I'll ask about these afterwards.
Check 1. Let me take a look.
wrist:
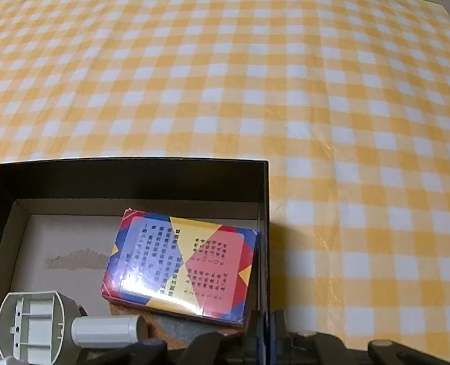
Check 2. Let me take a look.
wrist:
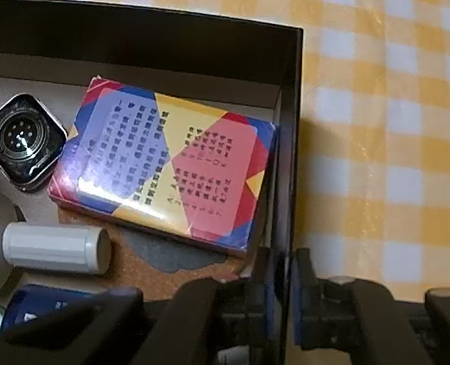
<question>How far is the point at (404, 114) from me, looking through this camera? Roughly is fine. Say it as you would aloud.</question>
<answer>Two hundred forty-two millimetres</answer>
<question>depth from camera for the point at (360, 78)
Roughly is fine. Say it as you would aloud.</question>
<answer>Two hundred forty-eight millimetres</answer>
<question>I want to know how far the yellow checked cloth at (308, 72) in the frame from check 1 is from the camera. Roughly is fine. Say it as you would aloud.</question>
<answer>Three hundred thirty-four millimetres</answer>
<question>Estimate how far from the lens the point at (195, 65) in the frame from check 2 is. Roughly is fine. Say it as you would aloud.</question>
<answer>Two hundred twelve millimetres</answer>
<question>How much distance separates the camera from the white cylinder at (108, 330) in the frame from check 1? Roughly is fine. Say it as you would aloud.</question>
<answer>One hundred eighty-two millimetres</answer>
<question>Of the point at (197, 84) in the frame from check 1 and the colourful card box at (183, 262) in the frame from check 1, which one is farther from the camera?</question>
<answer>The point at (197, 84) in the frame from check 1</answer>
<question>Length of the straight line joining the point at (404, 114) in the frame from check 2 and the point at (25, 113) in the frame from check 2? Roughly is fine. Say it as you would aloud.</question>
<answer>Two hundred one millimetres</answer>
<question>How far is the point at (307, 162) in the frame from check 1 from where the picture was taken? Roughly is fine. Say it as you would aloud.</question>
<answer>Two hundred seventy-four millimetres</answer>
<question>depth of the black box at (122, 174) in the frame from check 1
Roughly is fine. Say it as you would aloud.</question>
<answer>Two hundred fourteen millimetres</answer>
